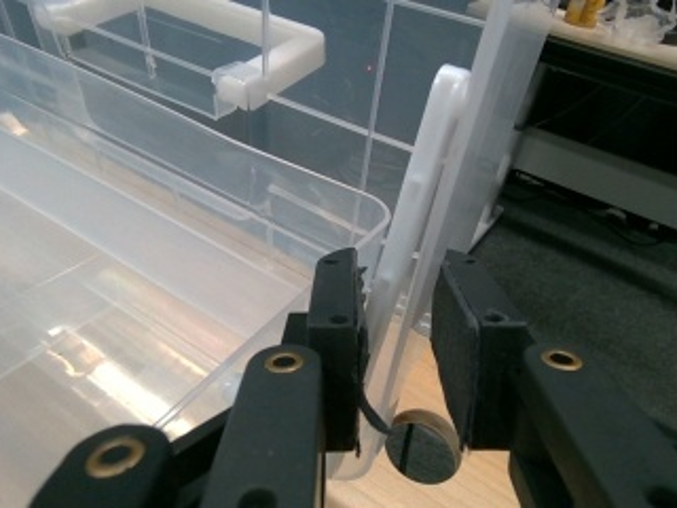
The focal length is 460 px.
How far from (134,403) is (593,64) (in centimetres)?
88.0

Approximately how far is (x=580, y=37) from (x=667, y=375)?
0.920 meters

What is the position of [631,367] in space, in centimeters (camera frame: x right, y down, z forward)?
(79.1, 30.6, 119.9)

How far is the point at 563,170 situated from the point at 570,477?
1.545m

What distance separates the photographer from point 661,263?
1.561 m

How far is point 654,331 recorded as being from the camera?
1.308m

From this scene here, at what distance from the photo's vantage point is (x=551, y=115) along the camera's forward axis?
149.1 centimetres

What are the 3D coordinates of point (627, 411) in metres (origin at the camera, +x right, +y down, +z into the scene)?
(0.037, 0.020, 0.057)

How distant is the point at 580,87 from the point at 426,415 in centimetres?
149.8

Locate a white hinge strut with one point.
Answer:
(417, 255)

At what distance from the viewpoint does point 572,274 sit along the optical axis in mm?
1474

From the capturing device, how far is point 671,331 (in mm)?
1313

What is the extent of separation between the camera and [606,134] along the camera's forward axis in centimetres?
147.6

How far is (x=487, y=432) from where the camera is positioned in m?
0.077

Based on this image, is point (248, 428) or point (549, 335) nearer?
point (248, 428)

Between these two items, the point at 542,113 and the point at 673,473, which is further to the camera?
the point at 542,113

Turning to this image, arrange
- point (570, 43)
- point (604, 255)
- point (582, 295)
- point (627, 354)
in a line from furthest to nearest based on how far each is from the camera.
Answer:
1. point (604, 255)
2. point (582, 295)
3. point (627, 354)
4. point (570, 43)

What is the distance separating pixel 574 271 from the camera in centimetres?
148.2
